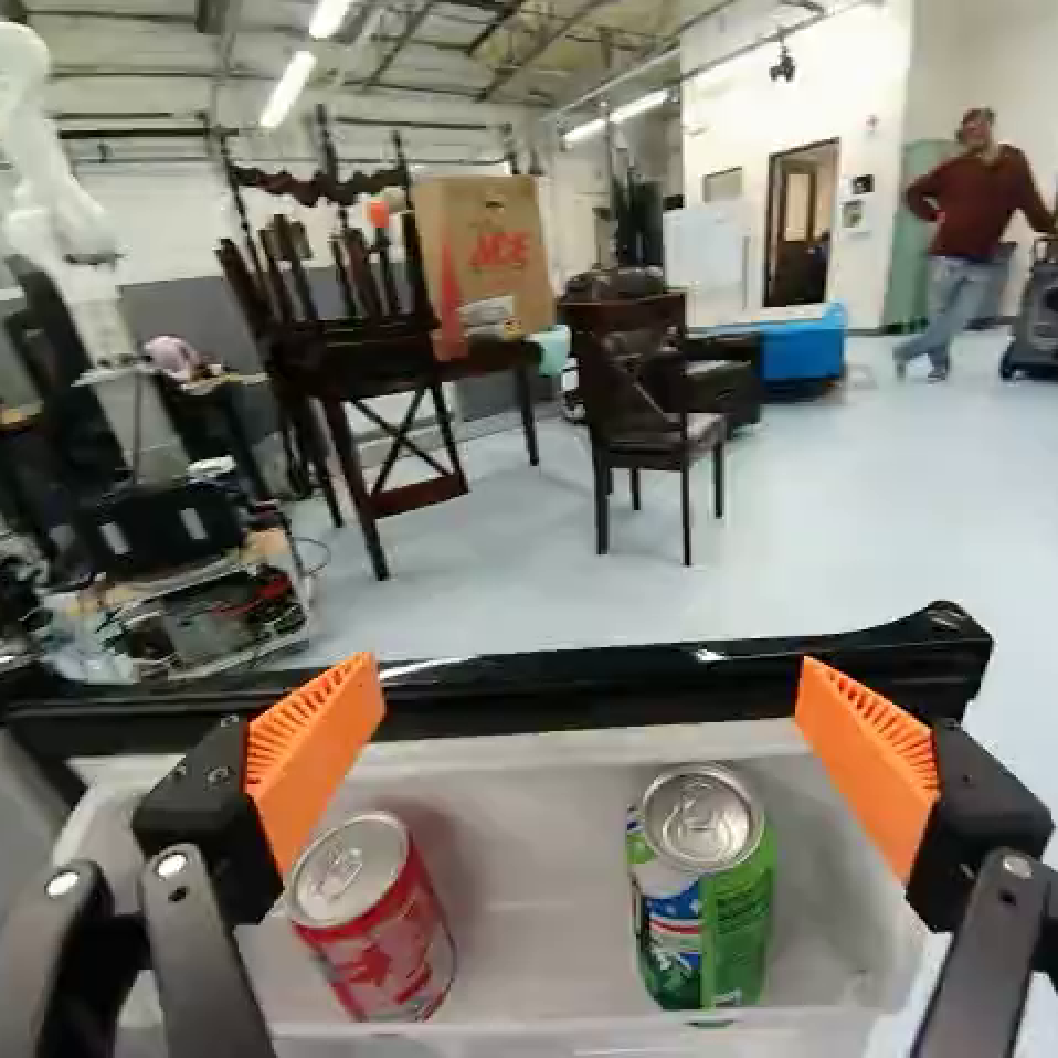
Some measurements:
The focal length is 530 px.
Suppose a calibration error shifted a marker from the red can at <361, 902> to the green can at <699, 836>. In which direction is the shift, right or left?
right
Splitting the photo down the middle, which half would be wrong to throw away if the green can at <699, 836> is needed, left or right?
right
